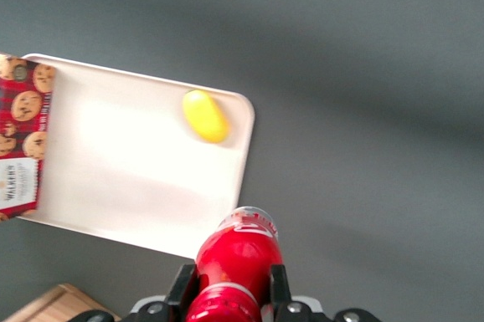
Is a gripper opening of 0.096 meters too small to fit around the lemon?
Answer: No.
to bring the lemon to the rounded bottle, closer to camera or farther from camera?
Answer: closer
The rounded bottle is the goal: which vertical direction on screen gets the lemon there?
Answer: down
